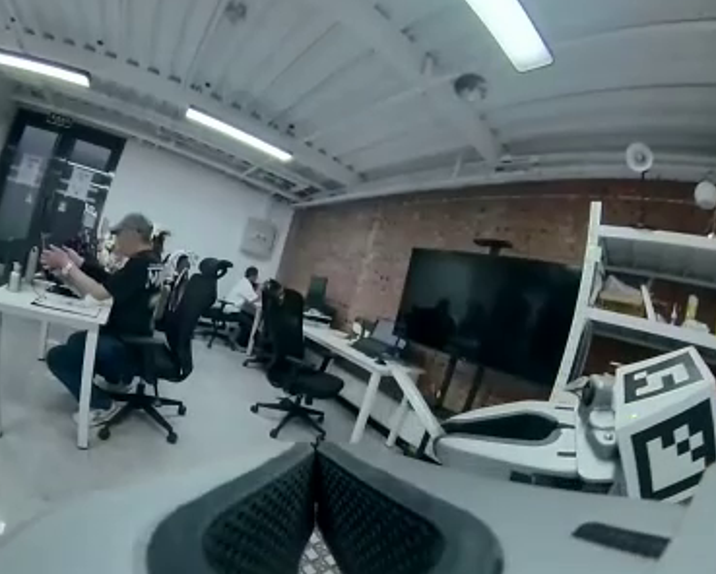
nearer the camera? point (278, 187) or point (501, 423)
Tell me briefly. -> Point (501, 423).
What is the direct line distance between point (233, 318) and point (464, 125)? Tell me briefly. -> Straight line: 366 cm.
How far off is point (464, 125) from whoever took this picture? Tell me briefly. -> It's 222 cm away.
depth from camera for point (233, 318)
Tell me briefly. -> Point (233, 318) sits about 395 cm away.
